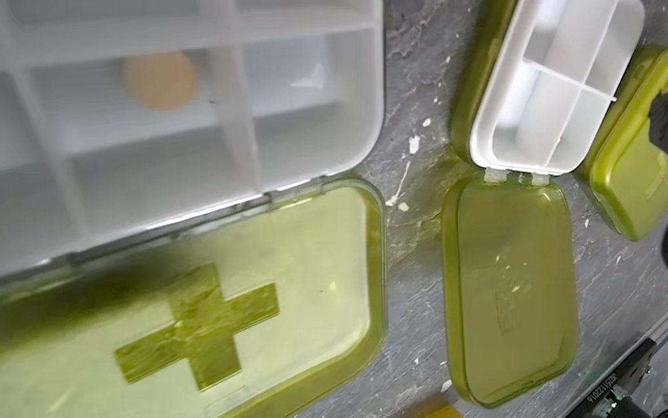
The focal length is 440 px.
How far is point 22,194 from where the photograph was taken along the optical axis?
94mm

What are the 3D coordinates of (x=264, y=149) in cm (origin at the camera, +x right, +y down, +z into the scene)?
(-1.5, -1.3, 11.1)

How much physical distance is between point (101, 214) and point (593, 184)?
0.175 m

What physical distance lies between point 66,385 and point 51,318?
0.061 ft

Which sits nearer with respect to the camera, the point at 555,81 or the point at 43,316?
the point at 43,316

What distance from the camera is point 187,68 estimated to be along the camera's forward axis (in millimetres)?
96

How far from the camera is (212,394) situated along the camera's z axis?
5.26 inches

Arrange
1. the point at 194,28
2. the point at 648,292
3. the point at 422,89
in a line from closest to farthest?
the point at 194,28, the point at 422,89, the point at 648,292

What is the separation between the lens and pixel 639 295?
329 millimetres

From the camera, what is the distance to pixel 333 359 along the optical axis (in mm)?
151

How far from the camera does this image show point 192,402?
0.431 ft

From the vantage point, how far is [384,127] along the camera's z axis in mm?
125

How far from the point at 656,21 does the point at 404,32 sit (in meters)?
0.141

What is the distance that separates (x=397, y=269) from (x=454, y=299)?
26 mm

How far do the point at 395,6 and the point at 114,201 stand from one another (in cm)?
7.5

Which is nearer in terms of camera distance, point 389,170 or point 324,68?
point 324,68

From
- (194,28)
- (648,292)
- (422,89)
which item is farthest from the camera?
(648,292)

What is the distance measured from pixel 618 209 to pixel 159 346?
191 mm

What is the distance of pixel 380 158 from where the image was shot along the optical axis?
130 millimetres

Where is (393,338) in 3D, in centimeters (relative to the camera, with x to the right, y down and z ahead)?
(2.4, 4.7, 17.0)

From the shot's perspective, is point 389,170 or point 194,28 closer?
point 194,28

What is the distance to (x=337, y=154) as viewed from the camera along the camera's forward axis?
119mm

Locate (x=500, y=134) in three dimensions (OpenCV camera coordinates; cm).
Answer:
(5.4, -2.3, 13.4)
